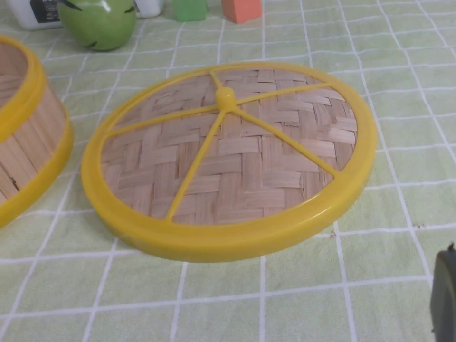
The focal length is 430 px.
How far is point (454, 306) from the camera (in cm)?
8.6
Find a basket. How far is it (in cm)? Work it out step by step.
Position in the image: (229, 160)
Opposite edges: (85, 188), (375, 136)
Span in pixels = sqrt((375 - 85)^2 + (188 - 136)^2) = 295 px
Real span: about 21.1 cm
Distance = focal length * real span / span in pixels = 430 * 21.1 / 295 = 30.8 cm
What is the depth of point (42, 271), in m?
0.279
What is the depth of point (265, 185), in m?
0.284
